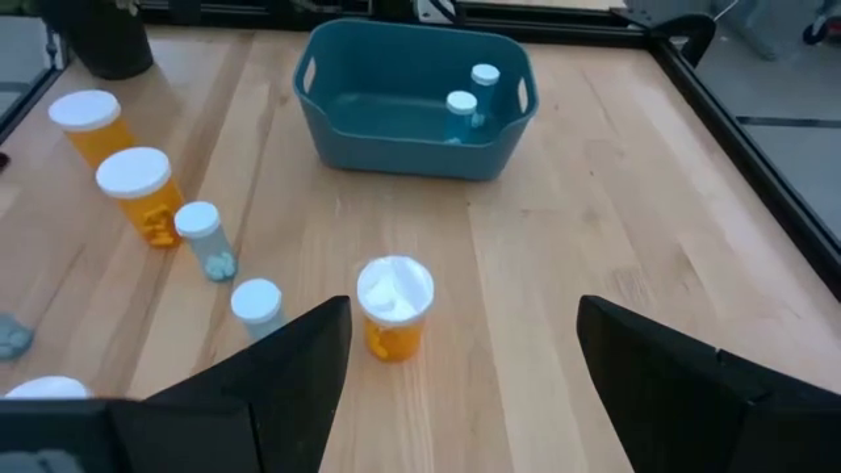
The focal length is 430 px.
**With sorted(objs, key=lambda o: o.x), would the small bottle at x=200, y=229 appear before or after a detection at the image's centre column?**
before

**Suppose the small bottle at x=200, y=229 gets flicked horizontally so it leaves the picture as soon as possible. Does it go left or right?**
left

